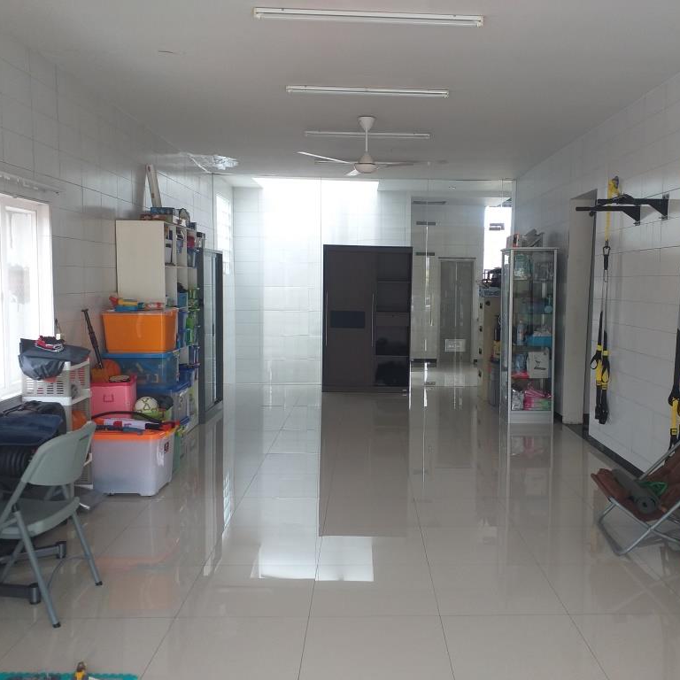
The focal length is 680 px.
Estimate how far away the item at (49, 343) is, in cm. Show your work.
Endpoints: (34, 341), (64, 348)
Physical size ~ 20.0 cm
Size in the image = sqrt((64 - 34)**2 + (348 - 341)**2) = 31 px
Depth = focal length * physical size / size in the image = 680 * 20.0 / 31 = 438.7 cm
